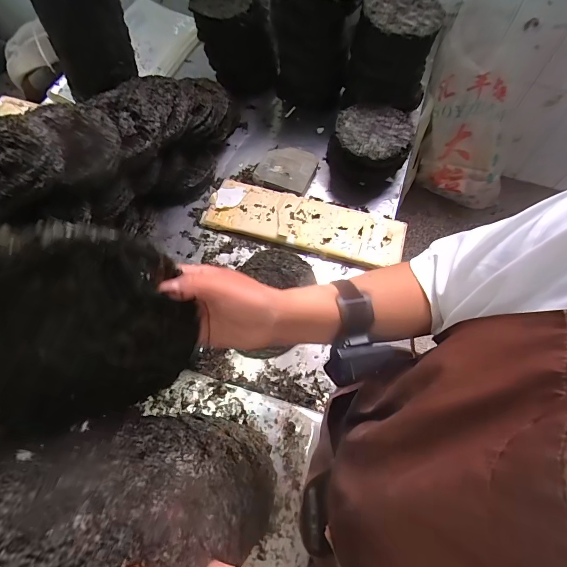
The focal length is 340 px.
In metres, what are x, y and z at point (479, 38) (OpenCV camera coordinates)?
(0.640, -0.799, 1.122)

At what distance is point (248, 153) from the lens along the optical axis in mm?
1006

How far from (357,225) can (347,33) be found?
480mm

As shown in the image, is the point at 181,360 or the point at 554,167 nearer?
the point at 181,360

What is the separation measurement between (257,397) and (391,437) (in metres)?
0.45

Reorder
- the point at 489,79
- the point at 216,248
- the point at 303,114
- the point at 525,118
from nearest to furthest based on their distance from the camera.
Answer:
the point at 216,248 → the point at 303,114 → the point at 489,79 → the point at 525,118

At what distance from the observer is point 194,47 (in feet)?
3.53

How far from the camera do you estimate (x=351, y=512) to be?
285 mm

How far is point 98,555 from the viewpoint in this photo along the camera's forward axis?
22.6 cm

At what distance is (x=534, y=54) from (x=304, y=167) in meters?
1.06

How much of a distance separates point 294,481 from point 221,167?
809 mm

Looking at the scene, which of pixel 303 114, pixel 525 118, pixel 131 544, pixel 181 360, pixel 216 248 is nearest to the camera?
pixel 131 544

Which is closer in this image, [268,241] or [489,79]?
[268,241]

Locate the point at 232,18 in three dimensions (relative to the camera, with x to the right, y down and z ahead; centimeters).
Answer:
(-13.3, -69.2, 89.7)

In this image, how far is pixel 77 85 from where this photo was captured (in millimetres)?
985

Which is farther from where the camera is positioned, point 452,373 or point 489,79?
point 489,79

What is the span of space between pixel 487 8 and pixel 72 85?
1239 millimetres

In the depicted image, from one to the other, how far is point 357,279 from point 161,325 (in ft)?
0.64

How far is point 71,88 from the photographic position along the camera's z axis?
1.00 m

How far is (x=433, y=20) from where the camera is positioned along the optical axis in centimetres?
80.1

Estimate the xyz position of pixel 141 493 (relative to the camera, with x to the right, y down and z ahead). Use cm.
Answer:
(-11.0, 16.3, 26.6)

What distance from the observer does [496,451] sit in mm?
175

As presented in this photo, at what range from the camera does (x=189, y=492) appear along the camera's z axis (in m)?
0.28
